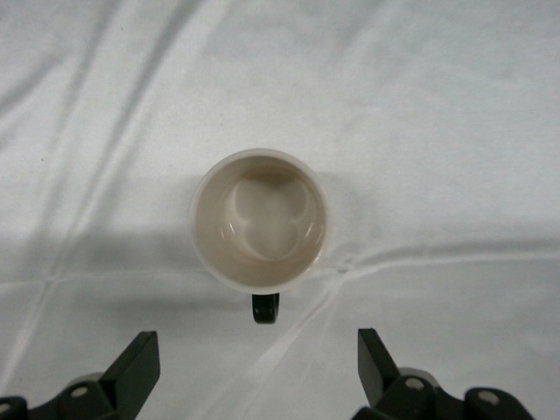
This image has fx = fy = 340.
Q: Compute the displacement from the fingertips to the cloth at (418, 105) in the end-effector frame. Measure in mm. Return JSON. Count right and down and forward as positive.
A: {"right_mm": 129, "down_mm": -135, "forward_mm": 141}
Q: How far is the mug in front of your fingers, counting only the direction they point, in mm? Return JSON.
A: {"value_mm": 139}
